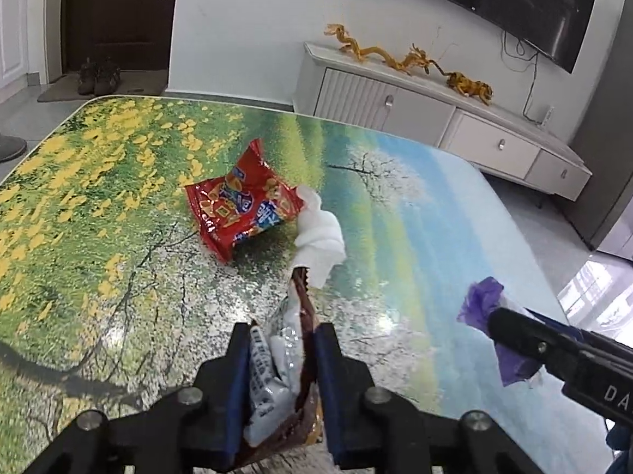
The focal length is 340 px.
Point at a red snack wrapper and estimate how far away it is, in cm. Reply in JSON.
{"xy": [233, 208], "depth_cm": 23.3}
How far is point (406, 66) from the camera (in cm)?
122.1
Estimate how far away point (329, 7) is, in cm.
114.8
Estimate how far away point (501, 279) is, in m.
0.273
